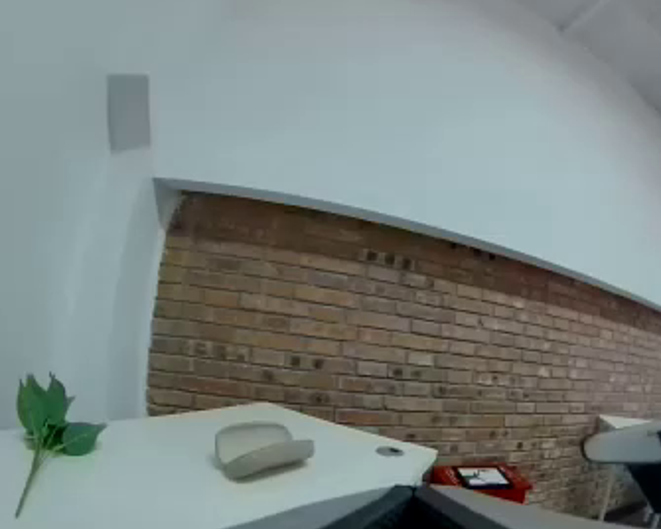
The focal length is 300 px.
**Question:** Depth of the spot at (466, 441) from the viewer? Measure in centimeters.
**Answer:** 95.3 cm

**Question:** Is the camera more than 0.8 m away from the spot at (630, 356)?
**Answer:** yes

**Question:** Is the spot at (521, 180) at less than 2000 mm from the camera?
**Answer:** yes

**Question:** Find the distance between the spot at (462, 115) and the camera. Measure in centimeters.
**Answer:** 111.7 cm

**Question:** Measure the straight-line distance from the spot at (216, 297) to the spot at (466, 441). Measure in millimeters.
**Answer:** 1094 mm

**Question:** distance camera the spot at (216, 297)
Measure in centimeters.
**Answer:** 103.4 cm

